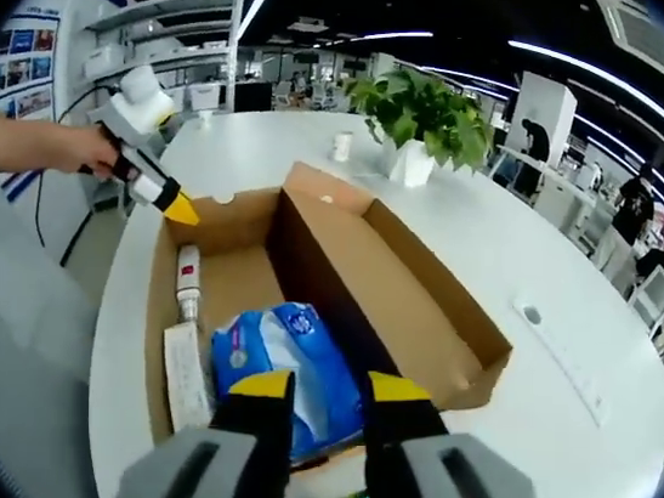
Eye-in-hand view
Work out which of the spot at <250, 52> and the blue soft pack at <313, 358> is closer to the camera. Of the spot at <250, 52> and the blue soft pack at <313, 358>, the shallower in depth is the blue soft pack at <313, 358>.
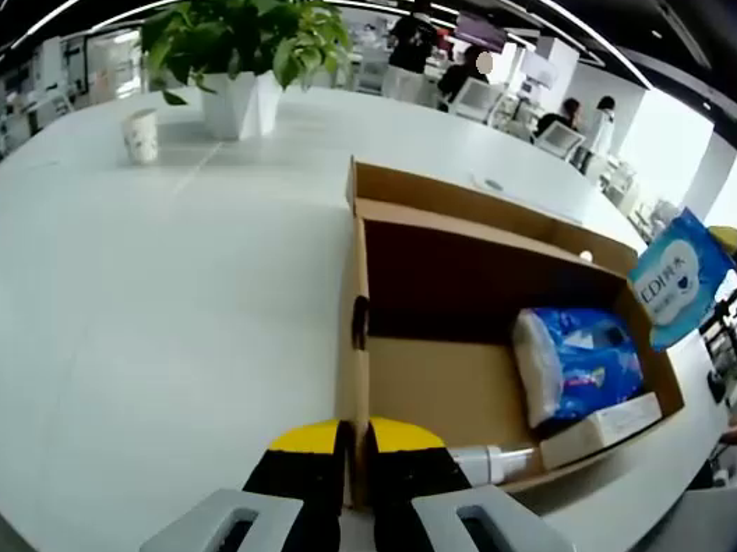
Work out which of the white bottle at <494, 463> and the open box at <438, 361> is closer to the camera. Of the white bottle at <494, 463> and the open box at <438, 361>, the shallower in depth is the white bottle.
